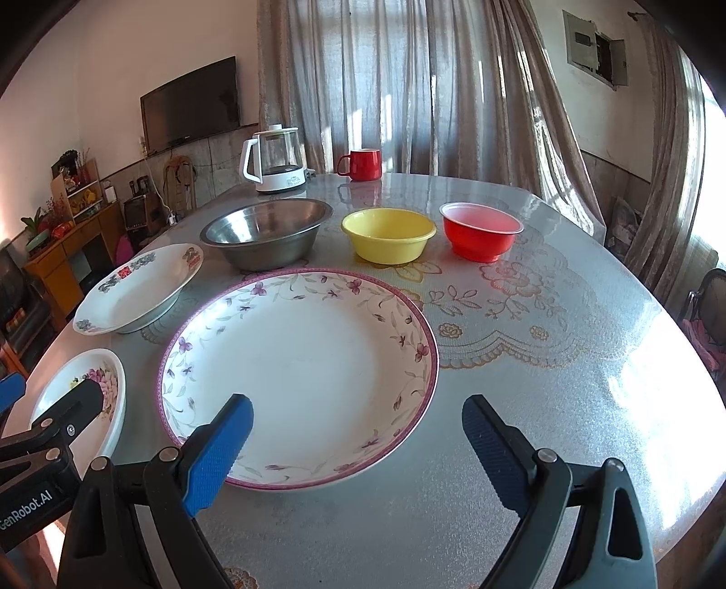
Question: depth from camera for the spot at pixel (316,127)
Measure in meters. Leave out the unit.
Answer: 1.541

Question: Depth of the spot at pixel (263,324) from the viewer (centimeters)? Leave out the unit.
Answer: 24.0

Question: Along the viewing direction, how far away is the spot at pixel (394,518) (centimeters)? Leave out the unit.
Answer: 12.1

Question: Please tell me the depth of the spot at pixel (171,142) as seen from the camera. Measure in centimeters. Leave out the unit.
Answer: 157.8

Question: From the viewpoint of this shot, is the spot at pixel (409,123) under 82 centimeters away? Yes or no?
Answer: no

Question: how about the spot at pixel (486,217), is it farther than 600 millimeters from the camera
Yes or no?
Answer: no

